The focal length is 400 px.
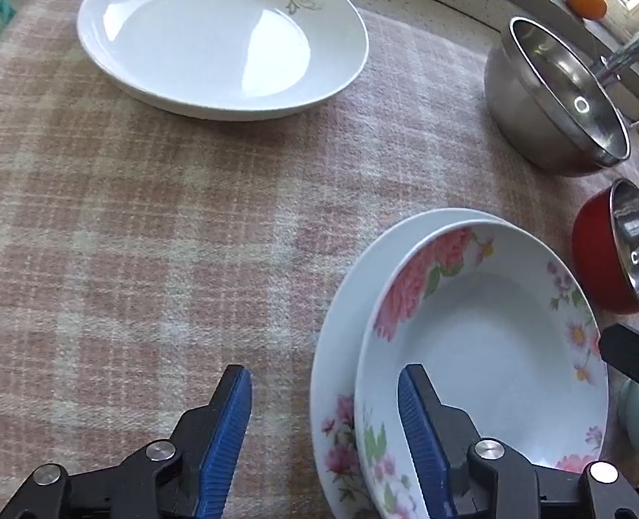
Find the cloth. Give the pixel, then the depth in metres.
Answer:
(107, 243), 0.164 metres

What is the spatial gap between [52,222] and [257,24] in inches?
7.34

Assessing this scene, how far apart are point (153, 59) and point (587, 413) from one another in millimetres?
338

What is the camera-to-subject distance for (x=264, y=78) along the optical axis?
223 mm

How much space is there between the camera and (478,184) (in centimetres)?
25.6

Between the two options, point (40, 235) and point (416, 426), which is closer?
point (416, 426)

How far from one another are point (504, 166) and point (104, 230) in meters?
0.270

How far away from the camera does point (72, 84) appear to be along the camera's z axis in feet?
0.587

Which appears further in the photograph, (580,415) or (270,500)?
(580,415)

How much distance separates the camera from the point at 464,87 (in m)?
0.297

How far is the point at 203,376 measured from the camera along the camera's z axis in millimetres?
160

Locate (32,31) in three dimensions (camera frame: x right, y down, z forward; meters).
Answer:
(-0.186, -0.148, 0.174)

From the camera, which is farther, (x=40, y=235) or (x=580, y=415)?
(x=580, y=415)

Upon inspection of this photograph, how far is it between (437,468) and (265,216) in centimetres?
14.7

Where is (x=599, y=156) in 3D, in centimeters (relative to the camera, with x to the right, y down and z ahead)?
(19.8, -7.4, 22.4)

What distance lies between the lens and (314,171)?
21.1cm

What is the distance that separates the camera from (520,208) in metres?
0.265

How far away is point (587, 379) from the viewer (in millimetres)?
197
